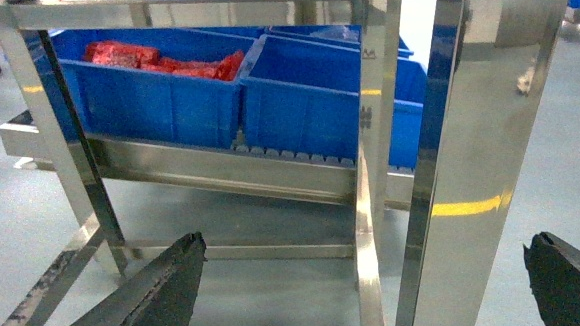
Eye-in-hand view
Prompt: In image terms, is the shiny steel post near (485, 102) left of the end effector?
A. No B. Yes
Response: A. No

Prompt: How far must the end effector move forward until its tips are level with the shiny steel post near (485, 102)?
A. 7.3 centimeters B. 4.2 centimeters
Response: A. 7.3 centimeters

